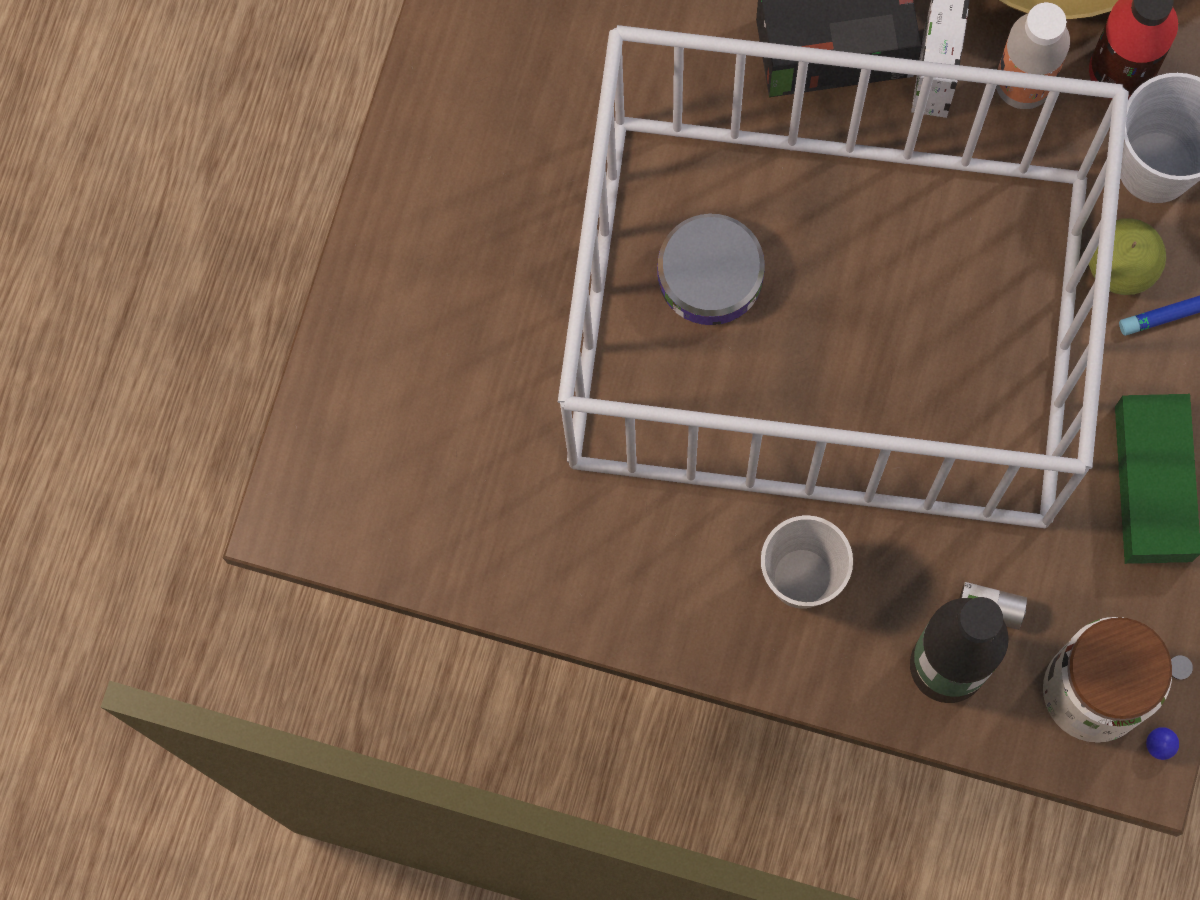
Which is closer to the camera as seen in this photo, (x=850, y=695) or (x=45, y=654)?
(x=850, y=695)

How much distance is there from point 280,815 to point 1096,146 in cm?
109.2

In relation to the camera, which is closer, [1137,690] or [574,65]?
[1137,690]

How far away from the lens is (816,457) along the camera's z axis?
206.2 cm

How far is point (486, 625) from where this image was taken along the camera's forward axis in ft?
7.184

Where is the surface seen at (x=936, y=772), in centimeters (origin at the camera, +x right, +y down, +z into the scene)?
(36.6, 35.1, 303.9)

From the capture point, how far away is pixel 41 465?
313.4 cm

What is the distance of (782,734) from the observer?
3051 mm

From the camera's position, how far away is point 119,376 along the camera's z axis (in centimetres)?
315.5

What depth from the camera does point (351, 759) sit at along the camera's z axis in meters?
1.973

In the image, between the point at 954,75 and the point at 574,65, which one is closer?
the point at 954,75

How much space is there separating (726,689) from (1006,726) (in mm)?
219

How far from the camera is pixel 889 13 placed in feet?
7.272

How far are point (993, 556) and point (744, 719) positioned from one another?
90.1 cm

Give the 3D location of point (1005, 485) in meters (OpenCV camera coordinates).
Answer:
(0.301, 0.026, 2.068)

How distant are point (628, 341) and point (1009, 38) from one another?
0.383 m

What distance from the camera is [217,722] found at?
6.498 feet
